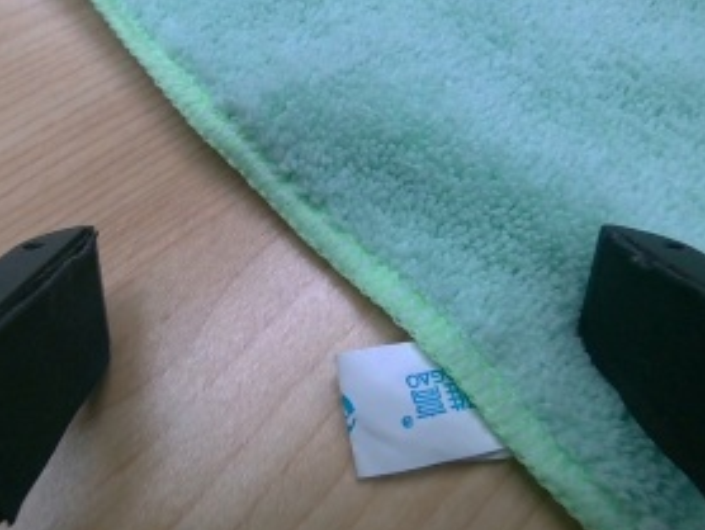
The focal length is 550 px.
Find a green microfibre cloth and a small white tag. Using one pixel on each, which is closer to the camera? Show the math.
Green microfibre cloth: pixel (465, 107), depth ≈ 10.8 cm
Small white tag: pixel (414, 427), depth ≈ 8.8 cm
Depths: 8.8 < 10.8
Closer to the camera: small white tag
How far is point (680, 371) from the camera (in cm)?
7.1
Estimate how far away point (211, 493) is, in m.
0.089
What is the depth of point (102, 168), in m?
0.114
